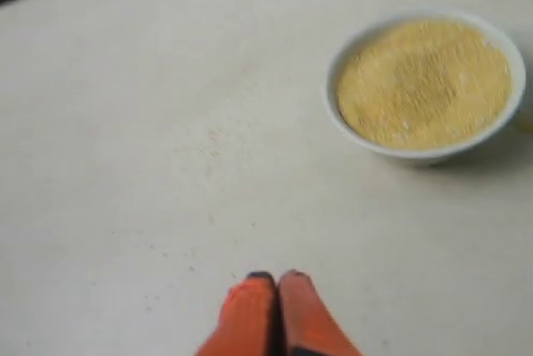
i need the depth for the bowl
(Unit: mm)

Approx. 321 millimeters

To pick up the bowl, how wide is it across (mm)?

Approx. 122 millimeters

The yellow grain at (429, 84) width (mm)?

Approx. 107 millimeters

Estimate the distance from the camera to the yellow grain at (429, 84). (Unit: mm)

Approx. 352 millimeters

